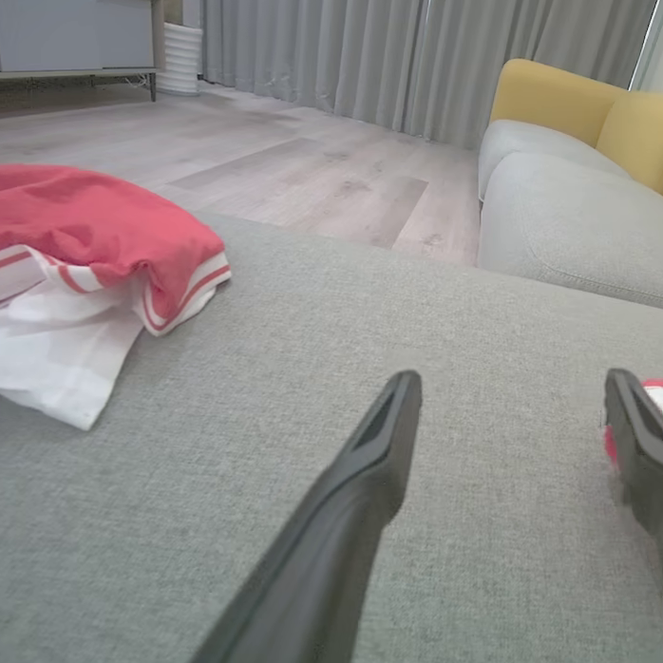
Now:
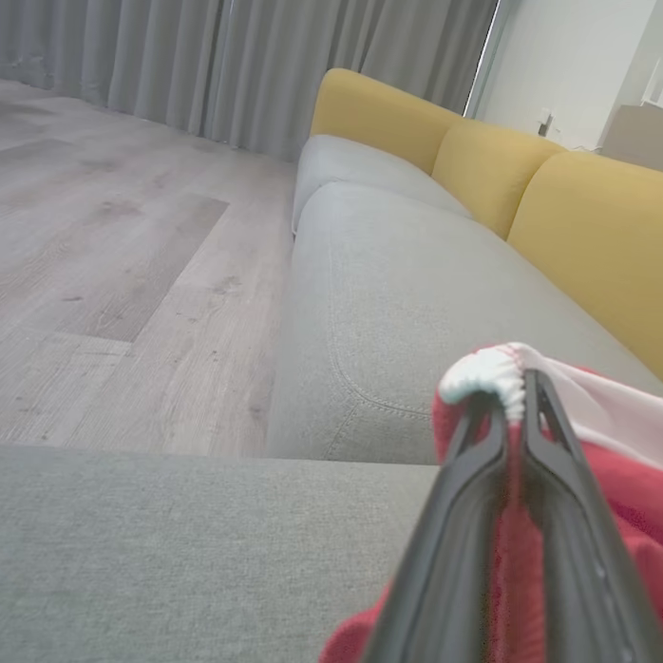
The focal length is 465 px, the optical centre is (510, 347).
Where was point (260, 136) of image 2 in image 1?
[448, 129]
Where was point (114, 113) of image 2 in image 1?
[339, 117]
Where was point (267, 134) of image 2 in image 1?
[452, 126]
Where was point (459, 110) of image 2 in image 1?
[624, 86]
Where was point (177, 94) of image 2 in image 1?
[384, 98]
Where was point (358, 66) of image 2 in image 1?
[531, 57]
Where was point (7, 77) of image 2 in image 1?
[265, 95]
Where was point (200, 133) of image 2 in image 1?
[401, 129]
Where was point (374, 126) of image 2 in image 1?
[545, 108]
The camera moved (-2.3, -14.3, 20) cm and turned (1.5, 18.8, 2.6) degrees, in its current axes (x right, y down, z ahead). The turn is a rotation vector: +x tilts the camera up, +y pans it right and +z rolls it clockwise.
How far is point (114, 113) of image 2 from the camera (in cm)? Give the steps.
Same point in image 1: (339, 117)
Lens distortion: too large to triangulate
Depth ~ 256.1 cm
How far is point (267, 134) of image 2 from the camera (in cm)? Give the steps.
Same point in image 1: (452, 126)
Lens distortion: small
With the camera's turn undone = (452, 126) rotated by (-1.5, -18.8, -2.6) degrees = (275, 125)
Disparity in y = 125 - 134 = -9 px, too small to triangulate
Depth ~ 298.1 cm
